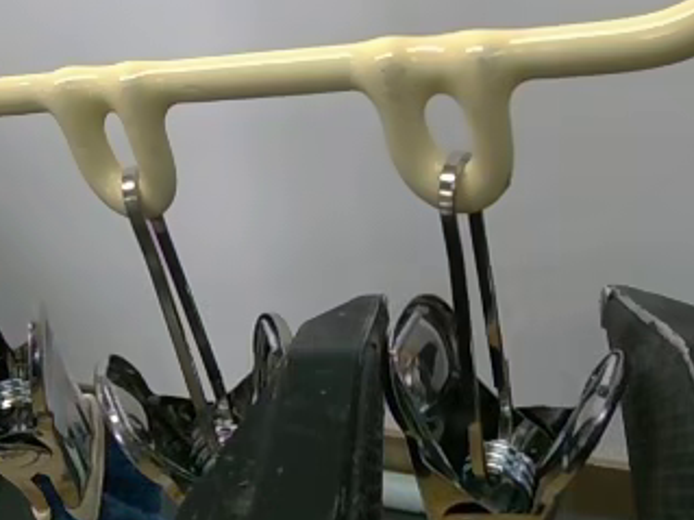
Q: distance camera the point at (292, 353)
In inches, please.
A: 3.3
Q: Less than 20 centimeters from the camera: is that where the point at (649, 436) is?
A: Yes.
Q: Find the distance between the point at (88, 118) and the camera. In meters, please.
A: 0.136
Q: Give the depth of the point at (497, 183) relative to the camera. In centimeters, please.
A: 11.7
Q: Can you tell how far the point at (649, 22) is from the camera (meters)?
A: 0.102
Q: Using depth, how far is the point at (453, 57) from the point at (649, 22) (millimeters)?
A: 25
